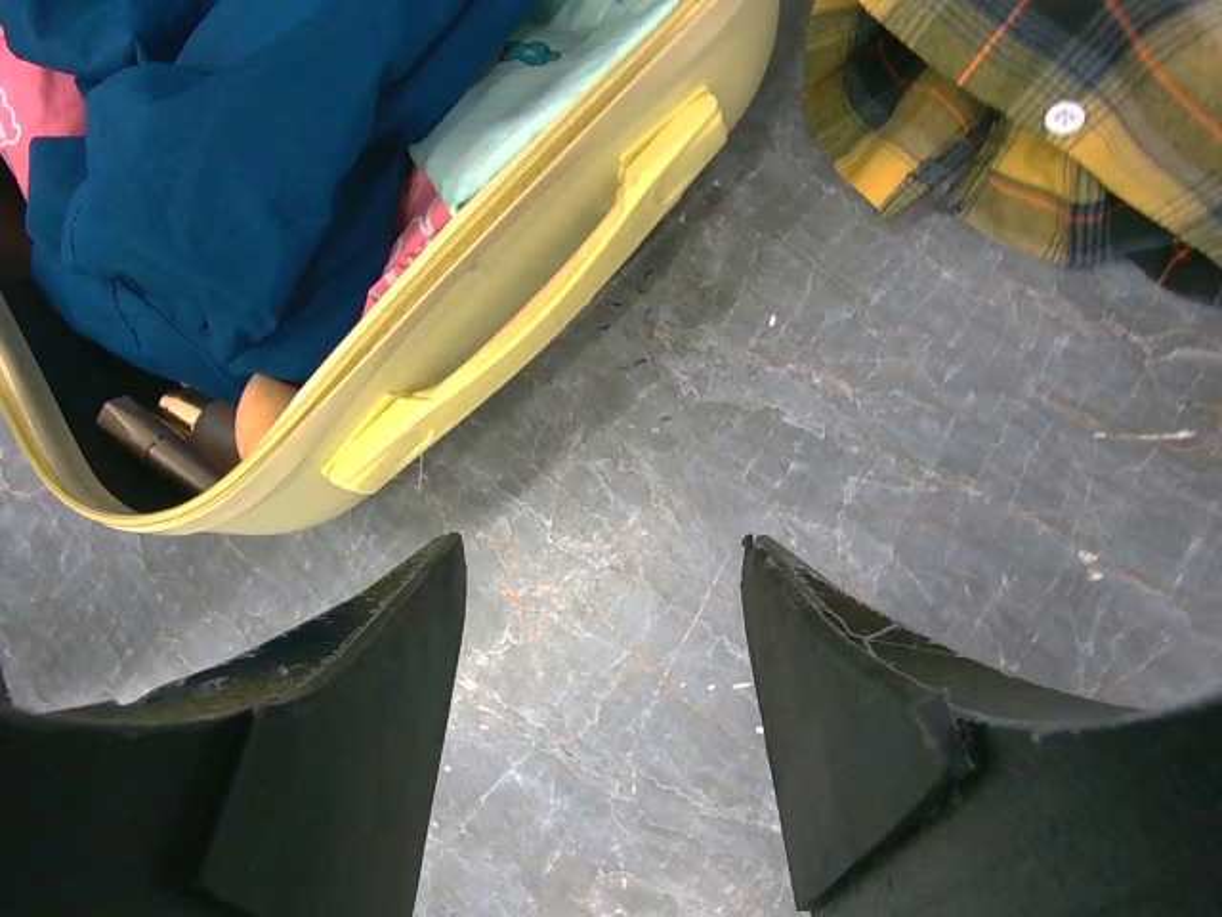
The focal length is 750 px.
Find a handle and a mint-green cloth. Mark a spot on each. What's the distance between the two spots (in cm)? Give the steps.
Handle: at (663, 163), depth ≈ 28.7 cm
Mint-green cloth: at (569, 42), depth ≈ 33.3 cm
Offset in the image plane ≈ 8.3 cm
Depth offset = 33.3 - 28.7 = 4.6 cm
Total distance = √(offset in the image plane² + depth offset²) = √(8.3² + 4.6²) = 9.5 cm
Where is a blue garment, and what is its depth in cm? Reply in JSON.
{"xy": [214, 228], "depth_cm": 26.0}
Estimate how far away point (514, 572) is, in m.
0.36
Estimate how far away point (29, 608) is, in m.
0.46
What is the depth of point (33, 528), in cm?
47.6
